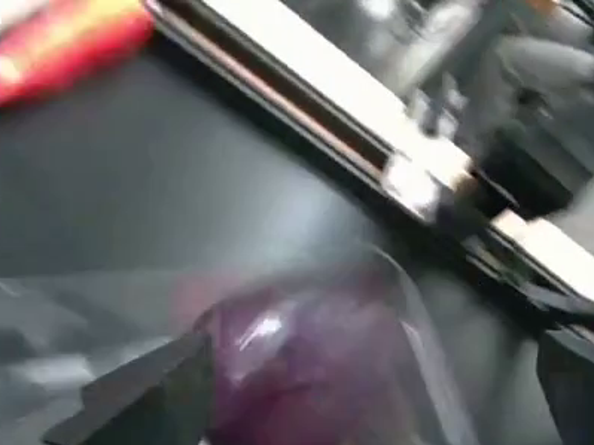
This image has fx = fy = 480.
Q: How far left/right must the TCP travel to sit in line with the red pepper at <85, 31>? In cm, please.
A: 19.1 to the left
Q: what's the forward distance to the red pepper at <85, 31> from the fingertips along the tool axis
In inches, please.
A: 11.0
